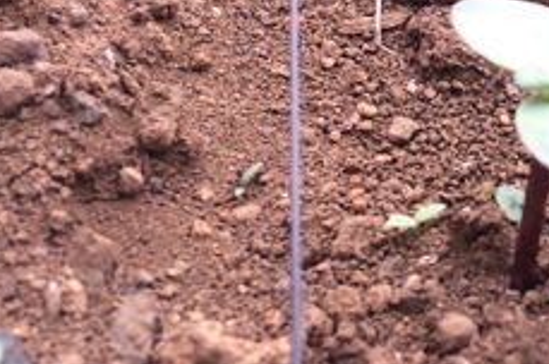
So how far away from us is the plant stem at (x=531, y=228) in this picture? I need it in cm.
39.2
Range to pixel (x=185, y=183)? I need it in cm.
42.1
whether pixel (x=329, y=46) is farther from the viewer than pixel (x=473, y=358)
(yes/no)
Yes.
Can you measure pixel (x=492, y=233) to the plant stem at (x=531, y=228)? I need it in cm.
1.9
